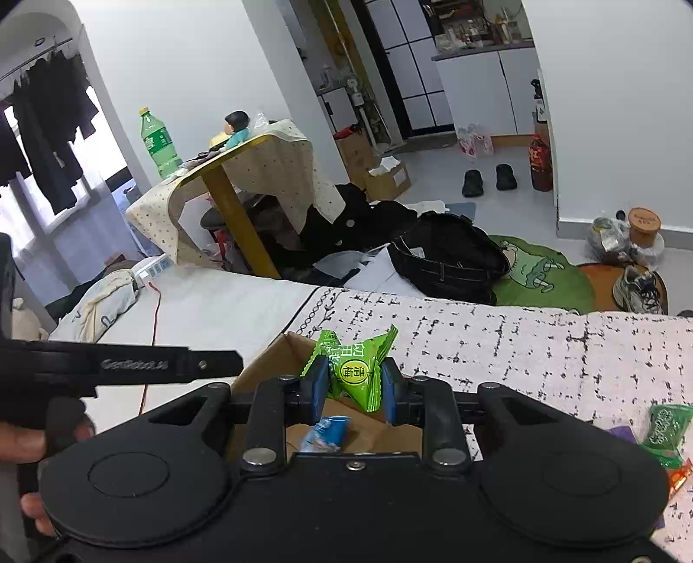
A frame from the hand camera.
Subtracting the depth of the spot at pixel <483, 489> from that of the spot at pixel <244, 98> gives 1.32 meters.
Subtracting the depth of the spot at pixel <620, 326> from that of the spot at pixel <527, 196> gives 1.15 meters.
Subtracting the depth of the spot at pixel <465, 95> from that of the spot at pixel <421, 144> gives 0.74 meters.
From the viewpoint of this photo, the spot at pixel <496, 260> is 0.99 meters away.
The distance of the spot at pixel <483, 489> from the spot at pixel <620, 326> is about 0.34 meters.
